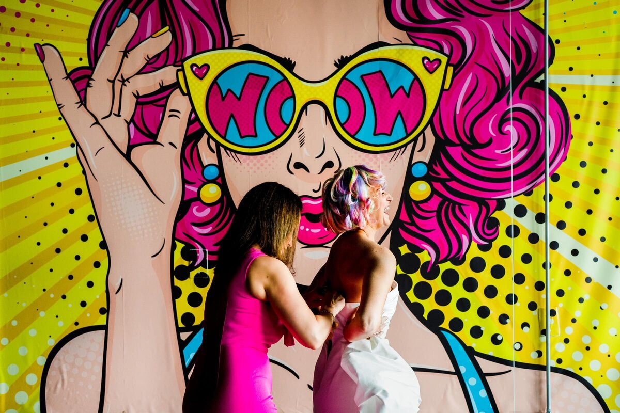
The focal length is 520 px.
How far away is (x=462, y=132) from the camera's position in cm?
359

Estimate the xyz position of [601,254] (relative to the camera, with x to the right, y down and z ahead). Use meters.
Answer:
(1.97, 0.32, 3.52)

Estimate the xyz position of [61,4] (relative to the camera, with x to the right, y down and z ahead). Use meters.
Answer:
(-1.78, -1.45, 3.72)

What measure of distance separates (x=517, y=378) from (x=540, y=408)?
242mm

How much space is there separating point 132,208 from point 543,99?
295 cm

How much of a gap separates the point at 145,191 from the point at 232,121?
2.57 feet

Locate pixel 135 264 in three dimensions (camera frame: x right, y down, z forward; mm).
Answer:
(-1214, 405, 3621)

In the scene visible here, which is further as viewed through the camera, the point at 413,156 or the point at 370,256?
the point at 413,156

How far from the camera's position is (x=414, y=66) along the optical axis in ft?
11.8

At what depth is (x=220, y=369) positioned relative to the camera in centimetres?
183

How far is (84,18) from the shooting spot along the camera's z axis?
146 inches

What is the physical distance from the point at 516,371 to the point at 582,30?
2.37 metres

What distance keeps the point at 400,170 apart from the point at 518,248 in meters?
0.97

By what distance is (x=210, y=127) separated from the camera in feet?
12.0

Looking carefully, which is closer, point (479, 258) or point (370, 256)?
point (370, 256)

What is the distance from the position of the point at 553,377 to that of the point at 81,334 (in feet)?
10.7

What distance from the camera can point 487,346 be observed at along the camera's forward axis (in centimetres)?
354

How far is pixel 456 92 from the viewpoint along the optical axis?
142 inches

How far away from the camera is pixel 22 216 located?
367 cm

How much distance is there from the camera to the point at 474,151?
11.8 ft
